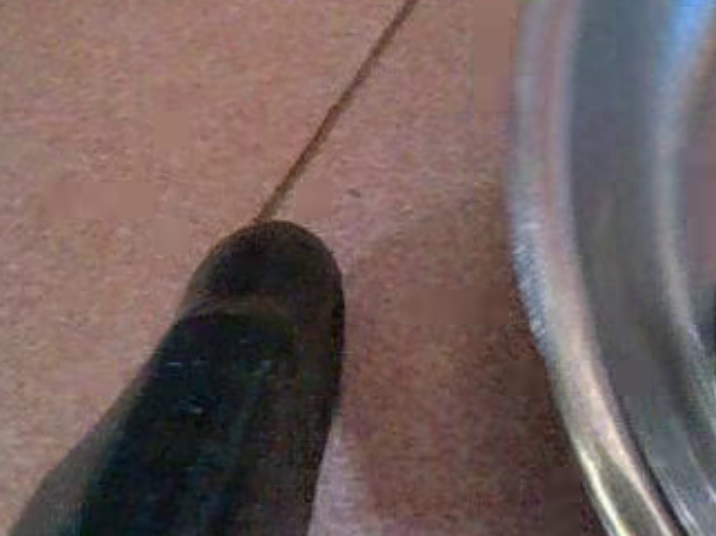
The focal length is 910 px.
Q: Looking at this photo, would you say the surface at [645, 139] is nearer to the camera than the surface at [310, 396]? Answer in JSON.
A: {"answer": false}
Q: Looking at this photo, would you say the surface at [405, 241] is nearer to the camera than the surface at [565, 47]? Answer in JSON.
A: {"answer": false}
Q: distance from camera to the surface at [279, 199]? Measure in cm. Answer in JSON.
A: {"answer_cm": 12.4}
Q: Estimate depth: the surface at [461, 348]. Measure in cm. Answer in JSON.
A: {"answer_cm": 10.8}
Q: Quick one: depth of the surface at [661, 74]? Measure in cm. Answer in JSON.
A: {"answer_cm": 11.2}
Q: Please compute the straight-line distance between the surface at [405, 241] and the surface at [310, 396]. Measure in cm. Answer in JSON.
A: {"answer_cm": 3.5}
